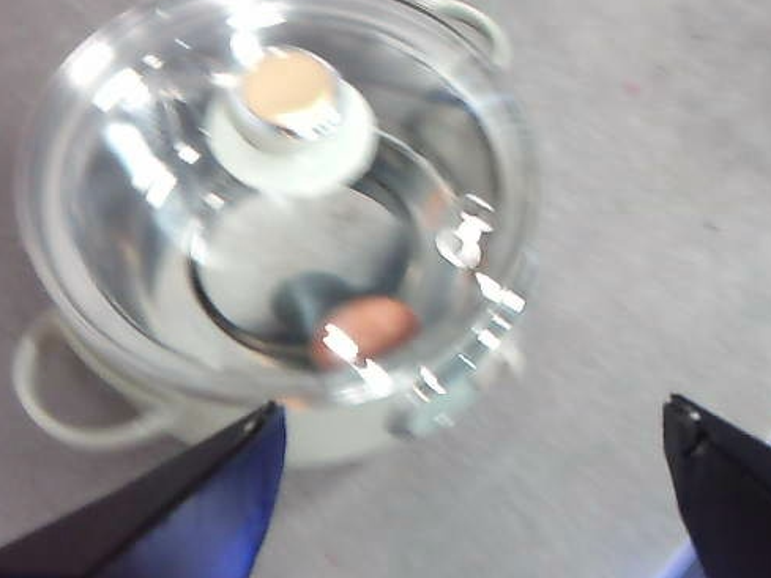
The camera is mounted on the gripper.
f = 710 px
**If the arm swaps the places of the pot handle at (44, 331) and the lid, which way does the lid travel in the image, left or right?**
Left.

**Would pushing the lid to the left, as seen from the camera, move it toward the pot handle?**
Yes.

